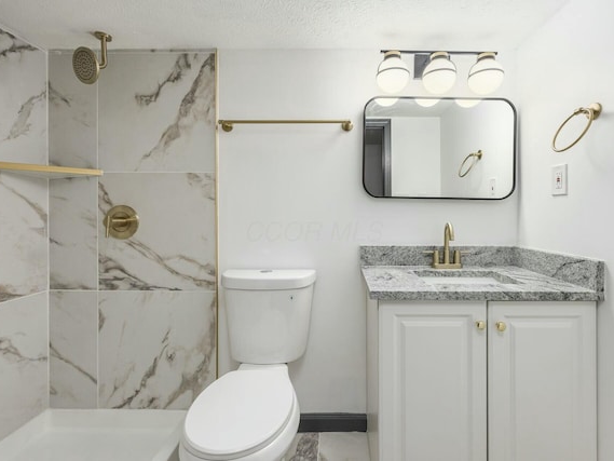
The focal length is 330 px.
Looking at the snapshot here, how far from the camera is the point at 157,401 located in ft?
5.62

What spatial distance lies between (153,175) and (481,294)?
1556mm

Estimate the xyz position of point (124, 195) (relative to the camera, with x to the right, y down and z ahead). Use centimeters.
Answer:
(-91, -17, 169)

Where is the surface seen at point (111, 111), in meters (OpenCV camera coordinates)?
(-0.97, -0.59, 1.69)

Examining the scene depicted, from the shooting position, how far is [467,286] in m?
1.29

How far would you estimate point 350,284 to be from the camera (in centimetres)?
169

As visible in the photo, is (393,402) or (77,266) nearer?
(393,402)

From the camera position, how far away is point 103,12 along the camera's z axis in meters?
1.39

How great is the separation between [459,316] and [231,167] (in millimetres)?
1225

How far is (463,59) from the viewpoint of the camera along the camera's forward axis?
64.5 inches

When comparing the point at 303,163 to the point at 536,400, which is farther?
the point at 303,163

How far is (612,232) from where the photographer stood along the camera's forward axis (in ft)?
3.52

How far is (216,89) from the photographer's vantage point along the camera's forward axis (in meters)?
1.67

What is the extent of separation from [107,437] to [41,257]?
948mm

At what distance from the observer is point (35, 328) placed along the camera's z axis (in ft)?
5.38

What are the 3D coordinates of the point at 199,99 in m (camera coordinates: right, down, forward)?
(-0.54, -0.65, 1.68)

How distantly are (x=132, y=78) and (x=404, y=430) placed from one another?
6.44 ft

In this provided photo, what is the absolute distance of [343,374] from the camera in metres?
1.69

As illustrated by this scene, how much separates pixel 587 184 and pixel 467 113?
0.64m

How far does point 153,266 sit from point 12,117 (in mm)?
898

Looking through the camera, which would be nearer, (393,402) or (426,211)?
(393,402)
